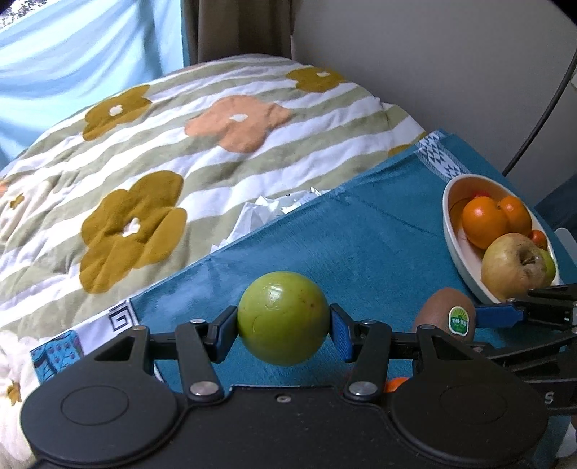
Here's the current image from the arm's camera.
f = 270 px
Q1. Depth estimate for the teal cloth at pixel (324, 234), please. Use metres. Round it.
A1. 0.26

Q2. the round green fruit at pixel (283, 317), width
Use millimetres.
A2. 48

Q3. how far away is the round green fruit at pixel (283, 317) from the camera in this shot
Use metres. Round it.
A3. 0.13

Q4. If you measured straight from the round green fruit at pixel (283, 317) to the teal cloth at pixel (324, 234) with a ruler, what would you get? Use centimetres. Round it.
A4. 14

